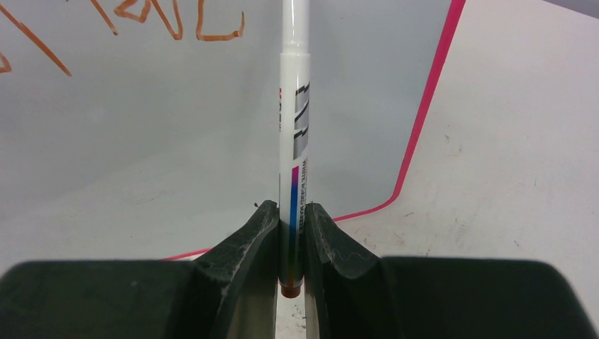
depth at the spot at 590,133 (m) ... 0.30
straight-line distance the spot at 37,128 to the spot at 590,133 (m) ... 0.43
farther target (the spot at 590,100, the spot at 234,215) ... spot at 590,100
